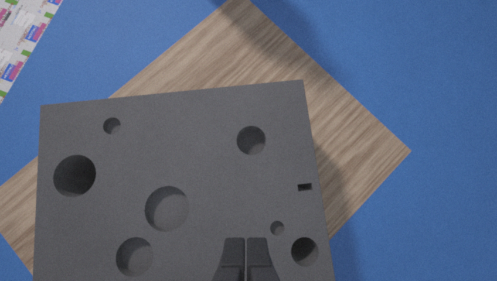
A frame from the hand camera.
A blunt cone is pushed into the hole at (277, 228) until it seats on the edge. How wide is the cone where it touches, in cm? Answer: 1.0
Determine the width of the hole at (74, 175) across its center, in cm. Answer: 2.9
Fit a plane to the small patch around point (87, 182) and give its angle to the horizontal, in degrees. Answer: 90
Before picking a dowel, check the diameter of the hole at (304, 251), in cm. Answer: 1.8
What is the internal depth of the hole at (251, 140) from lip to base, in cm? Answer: 1.2
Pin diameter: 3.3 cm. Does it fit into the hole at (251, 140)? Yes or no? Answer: No.
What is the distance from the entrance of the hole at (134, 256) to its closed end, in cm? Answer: 0.7
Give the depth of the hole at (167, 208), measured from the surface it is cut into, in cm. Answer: 0.6
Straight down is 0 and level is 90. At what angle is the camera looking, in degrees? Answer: 10
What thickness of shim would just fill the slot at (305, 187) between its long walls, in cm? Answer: 0.5
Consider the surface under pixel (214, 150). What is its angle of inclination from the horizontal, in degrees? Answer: 0
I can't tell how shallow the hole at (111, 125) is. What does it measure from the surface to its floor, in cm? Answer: 0.5
